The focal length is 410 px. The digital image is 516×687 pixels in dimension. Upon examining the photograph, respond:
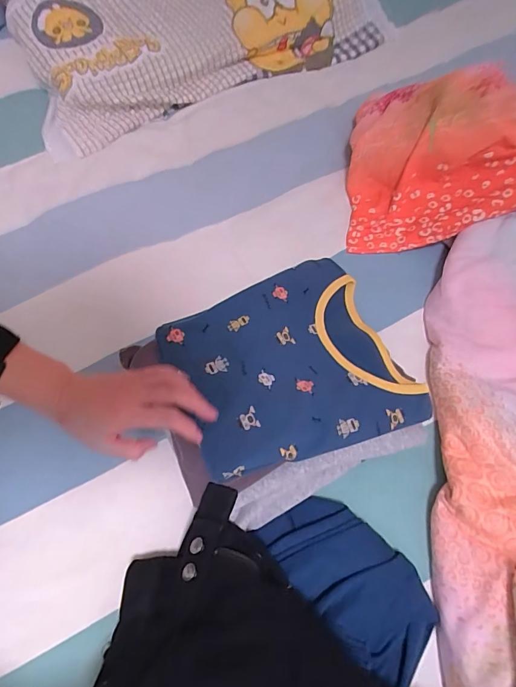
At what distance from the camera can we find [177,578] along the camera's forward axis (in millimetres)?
450

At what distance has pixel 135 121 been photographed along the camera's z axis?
0.818 metres

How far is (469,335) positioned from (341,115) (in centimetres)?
48.9

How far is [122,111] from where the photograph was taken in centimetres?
81.4

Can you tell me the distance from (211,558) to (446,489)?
293 millimetres

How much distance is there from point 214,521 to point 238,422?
4.57 inches

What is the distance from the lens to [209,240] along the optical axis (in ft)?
2.208

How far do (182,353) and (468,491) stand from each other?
0.374 m

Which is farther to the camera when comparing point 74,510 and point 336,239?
point 336,239

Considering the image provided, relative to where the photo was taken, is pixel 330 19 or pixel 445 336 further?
pixel 330 19

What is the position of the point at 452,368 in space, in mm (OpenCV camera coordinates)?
(268, 35, 563)

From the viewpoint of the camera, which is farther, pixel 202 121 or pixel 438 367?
pixel 202 121

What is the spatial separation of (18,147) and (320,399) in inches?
31.21

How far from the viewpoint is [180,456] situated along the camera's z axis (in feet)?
1.520

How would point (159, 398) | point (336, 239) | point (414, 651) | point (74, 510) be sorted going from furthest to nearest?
point (336, 239), point (74, 510), point (414, 651), point (159, 398)

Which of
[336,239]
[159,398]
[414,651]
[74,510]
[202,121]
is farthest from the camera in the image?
[202,121]

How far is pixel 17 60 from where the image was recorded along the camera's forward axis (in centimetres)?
84.7

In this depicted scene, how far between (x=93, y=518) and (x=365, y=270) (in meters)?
0.574

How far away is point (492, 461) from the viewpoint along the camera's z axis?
49.6 cm

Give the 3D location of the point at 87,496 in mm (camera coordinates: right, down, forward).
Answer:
(-222, 199, 530)

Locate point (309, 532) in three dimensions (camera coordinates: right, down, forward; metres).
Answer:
(0.061, 0.225, 0.486)

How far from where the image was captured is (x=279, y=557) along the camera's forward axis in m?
0.476

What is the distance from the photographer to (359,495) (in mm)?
534
